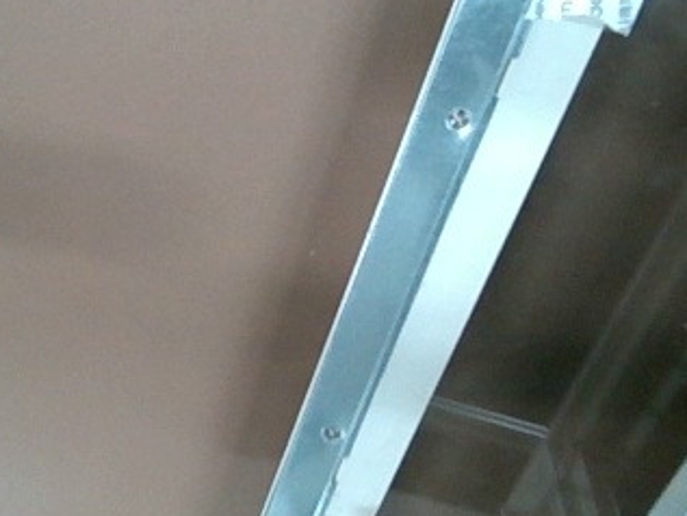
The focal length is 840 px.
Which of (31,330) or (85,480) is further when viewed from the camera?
(85,480)

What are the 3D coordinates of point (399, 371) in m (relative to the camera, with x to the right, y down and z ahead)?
(0.018, 0.039, 0.288)

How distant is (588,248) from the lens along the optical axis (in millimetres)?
309

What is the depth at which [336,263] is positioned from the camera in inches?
12.24

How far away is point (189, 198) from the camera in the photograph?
298mm

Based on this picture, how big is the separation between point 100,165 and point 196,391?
10.1 cm

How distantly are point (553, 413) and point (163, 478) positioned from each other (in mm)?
163

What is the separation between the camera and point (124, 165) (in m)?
0.291

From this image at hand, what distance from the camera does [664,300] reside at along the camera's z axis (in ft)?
1.045

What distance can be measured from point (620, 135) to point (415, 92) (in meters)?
0.070

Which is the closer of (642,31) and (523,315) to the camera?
(642,31)

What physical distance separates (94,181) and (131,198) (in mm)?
15

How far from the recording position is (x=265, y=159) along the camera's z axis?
0.957 ft

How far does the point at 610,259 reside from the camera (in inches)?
12.23

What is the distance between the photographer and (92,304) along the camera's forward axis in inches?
12.43

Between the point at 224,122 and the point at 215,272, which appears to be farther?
the point at 215,272

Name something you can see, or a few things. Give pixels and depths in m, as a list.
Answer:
- oven door [436, 215]: 0.264 m

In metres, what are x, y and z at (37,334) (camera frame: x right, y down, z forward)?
(-0.122, 0.031, 0.322)
